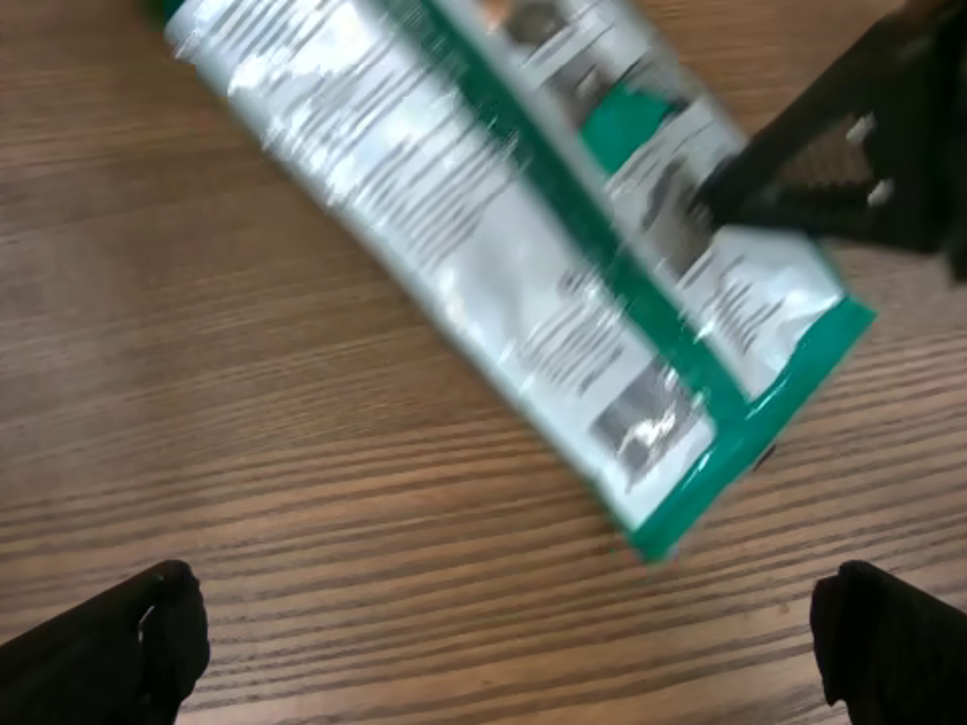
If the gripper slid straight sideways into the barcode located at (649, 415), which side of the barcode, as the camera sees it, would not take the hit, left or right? right
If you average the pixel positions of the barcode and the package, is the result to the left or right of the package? right
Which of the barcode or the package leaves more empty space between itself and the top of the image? the barcode
